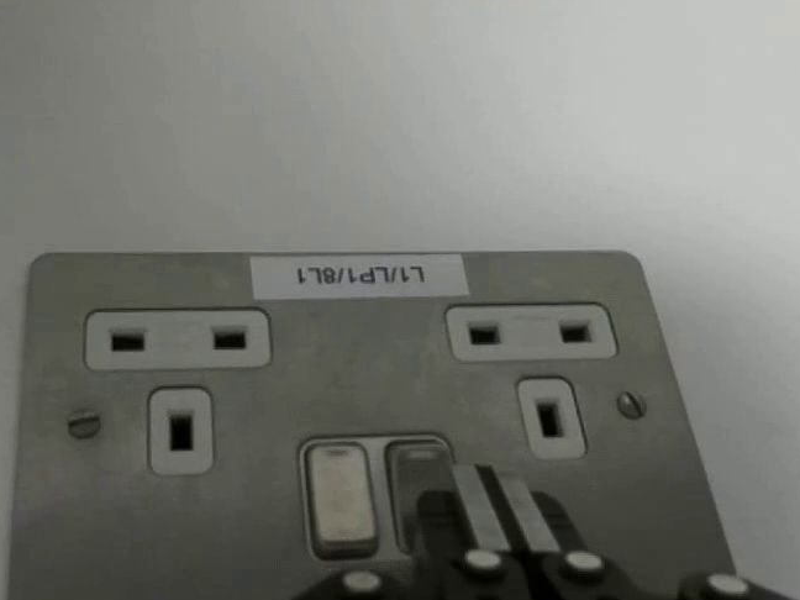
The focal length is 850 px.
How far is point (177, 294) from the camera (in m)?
0.19
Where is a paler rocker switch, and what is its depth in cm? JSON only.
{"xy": [342, 495], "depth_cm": 17.5}
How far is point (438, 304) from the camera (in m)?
0.20
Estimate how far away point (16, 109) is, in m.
0.21
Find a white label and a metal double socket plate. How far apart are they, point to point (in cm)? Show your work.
White label: at (359, 277), depth ≈ 20.0 cm
Metal double socket plate: at (356, 384), depth ≈ 18.7 cm
Offset in the image plane ≈ 2.6 cm
Depth offset = 20.0 − 18.7 = 1.3 cm
Straight-line distance = √(offset in the image plane² + depth offset²) = √(2.6² + 1.3²) = 2.9 cm
